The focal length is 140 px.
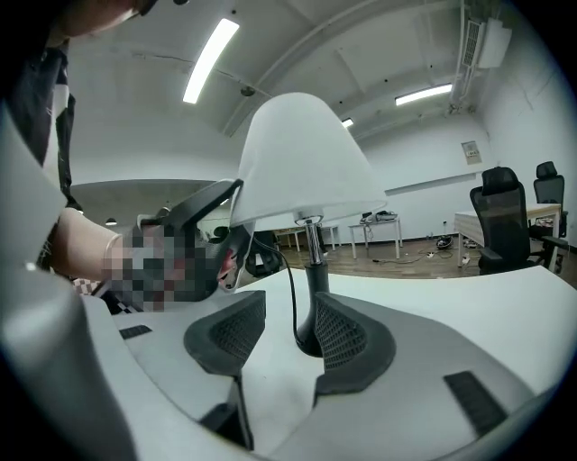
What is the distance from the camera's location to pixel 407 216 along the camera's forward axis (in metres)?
3.01

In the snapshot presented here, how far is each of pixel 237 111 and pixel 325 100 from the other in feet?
6.15

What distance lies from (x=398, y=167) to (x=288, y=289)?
4241 mm

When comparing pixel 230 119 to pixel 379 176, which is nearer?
pixel 230 119

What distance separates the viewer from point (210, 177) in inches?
106.52

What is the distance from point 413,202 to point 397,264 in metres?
2.09

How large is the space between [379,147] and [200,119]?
4597mm

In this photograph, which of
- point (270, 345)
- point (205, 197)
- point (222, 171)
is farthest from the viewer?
point (222, 171)

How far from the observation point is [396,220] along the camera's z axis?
221.4cm

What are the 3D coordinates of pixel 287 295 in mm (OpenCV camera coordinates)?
(-8, 218, 394)

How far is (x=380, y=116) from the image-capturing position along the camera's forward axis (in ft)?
8.21

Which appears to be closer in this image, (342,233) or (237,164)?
(237,164)

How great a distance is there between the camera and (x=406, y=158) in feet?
8.97

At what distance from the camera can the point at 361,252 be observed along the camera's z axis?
3242mm

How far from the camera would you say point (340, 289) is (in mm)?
375

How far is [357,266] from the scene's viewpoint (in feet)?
8.03

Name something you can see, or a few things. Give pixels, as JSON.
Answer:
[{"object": "shade", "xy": [301, 163]}]

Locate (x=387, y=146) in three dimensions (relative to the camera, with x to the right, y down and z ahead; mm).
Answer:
(2680, -2176, 2967)
